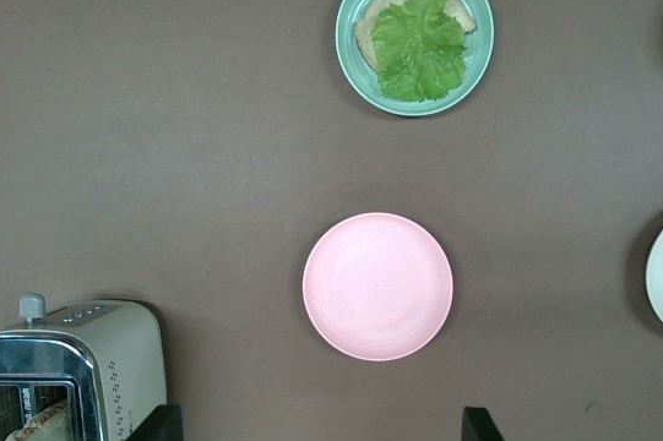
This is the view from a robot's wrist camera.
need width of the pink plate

20.1 centimetres.

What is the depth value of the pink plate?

64.7 centimetres.

